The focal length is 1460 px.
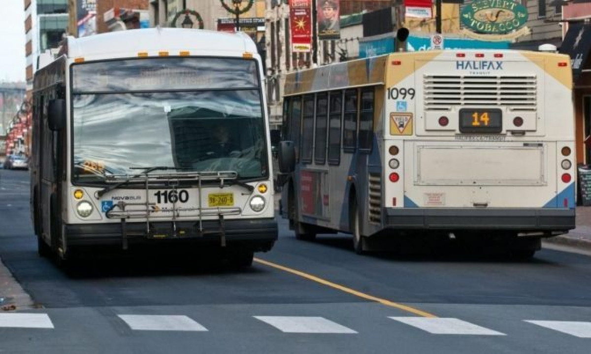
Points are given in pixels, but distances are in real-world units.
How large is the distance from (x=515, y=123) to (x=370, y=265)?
2.88 m

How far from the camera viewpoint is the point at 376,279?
693 inches

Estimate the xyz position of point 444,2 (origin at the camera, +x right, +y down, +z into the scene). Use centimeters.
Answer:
(391, -458, 3831)

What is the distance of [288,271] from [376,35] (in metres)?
33.8

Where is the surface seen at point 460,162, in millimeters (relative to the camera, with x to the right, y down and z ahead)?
(2291, -195, 20250)

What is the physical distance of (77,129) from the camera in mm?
17594

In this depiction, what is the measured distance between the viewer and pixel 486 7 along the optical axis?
38281 millimetres

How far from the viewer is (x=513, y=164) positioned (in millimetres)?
20266

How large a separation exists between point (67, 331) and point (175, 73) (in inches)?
244

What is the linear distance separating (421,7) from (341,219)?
14495 mm

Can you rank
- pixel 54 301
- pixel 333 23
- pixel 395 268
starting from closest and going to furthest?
pixel 54 301 < pixel 395 268 < pixel 333 23

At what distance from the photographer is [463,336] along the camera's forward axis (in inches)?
474

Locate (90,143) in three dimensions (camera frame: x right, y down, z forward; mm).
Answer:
(-2463, -400, 17578)

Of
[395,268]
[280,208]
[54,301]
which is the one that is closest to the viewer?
[54,301]

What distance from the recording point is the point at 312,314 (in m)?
13.7

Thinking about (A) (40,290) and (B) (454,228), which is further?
(B) (454,228)

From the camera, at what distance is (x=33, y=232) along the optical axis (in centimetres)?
3064

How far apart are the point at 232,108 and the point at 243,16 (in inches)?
2318

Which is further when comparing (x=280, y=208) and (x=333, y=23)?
(x=333, y=23)

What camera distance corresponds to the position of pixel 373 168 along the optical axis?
68.5ft

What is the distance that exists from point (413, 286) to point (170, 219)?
121 inches

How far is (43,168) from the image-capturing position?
2109 cm

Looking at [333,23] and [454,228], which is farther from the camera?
[333,23]
